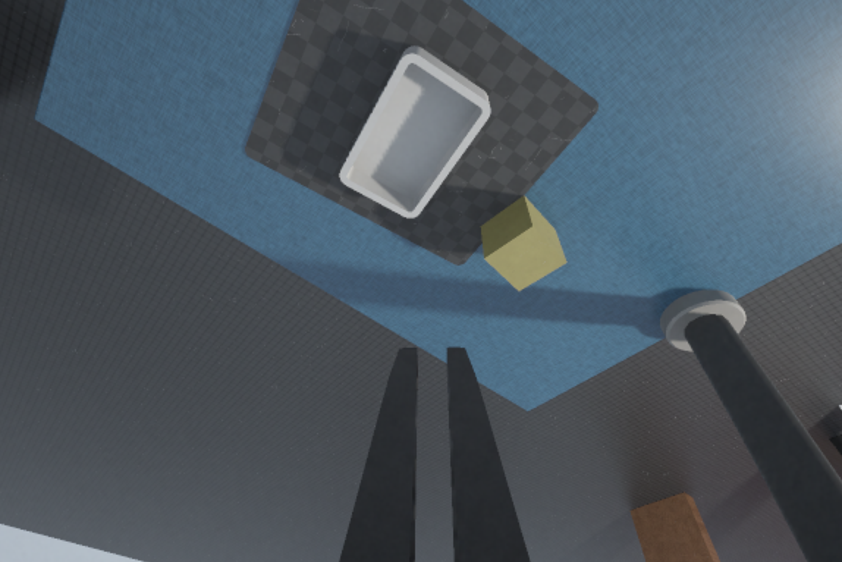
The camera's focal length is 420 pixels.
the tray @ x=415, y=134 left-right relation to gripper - left
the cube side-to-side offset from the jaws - 0.088 meters to the right
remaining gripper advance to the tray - 0.312 meters
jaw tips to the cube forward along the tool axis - 0.254 meters
